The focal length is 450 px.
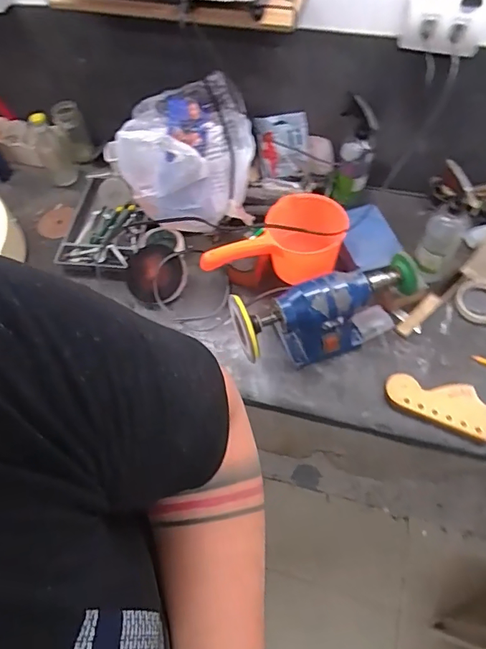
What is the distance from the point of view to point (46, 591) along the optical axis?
0.178 metres

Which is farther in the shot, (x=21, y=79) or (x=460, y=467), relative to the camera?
(x=460, y=467)

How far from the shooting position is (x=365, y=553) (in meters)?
1.376

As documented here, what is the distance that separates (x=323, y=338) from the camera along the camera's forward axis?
80.8 centimetres

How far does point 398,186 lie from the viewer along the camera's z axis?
41.85 inches

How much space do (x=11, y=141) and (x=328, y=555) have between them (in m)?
1.466

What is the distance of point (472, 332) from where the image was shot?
87.0 cm

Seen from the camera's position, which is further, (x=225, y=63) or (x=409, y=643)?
(x=409, y=643)

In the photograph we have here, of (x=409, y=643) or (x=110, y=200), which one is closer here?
(x=110, y=200)

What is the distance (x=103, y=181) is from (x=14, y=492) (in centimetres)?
104.9

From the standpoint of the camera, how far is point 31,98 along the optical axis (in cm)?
113.4

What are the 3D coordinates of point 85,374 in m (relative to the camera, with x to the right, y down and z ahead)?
(-0.069, 0.022, 0.199)

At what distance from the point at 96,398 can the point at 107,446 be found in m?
0.023

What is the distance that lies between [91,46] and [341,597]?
5.124 ft

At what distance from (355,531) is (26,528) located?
4.659 feet

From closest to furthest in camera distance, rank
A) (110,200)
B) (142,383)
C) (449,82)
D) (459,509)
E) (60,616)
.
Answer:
(60,616), (142,383), (449,82), (110,200), (459,509)

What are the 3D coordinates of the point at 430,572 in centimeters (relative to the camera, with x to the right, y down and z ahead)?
(55.1, 72.8, 133.6)

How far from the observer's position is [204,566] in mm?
339

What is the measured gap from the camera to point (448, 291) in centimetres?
91.0

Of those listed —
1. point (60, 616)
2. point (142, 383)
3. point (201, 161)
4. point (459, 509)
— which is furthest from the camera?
point (459, 509)

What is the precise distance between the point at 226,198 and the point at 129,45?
374 millimetres

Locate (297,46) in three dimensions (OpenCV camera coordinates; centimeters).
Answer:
(10.5, -53.7, 87.8)

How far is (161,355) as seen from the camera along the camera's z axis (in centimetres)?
27.9
